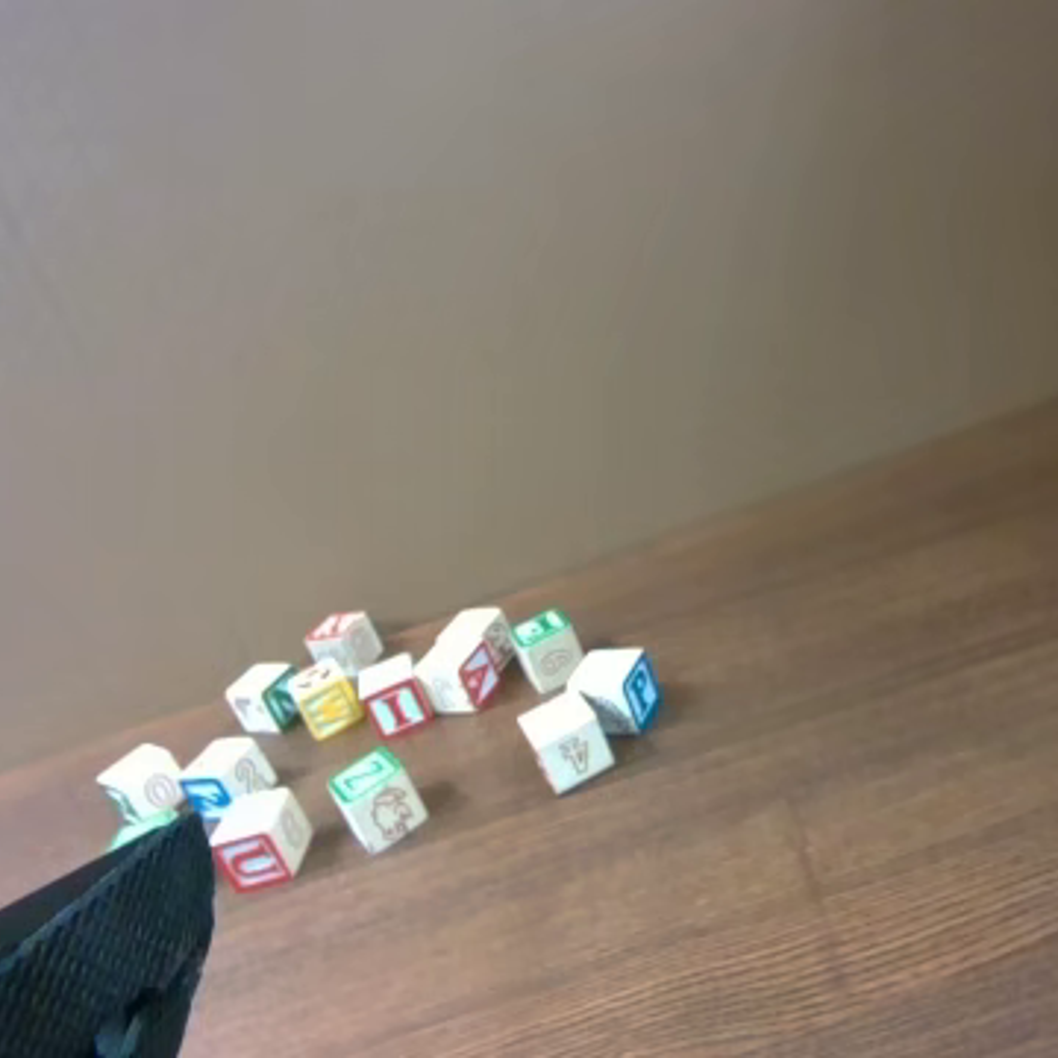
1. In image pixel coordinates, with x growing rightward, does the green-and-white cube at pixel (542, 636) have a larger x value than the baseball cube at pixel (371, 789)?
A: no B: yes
B
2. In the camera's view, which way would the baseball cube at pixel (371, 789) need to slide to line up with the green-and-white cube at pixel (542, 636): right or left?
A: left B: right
B
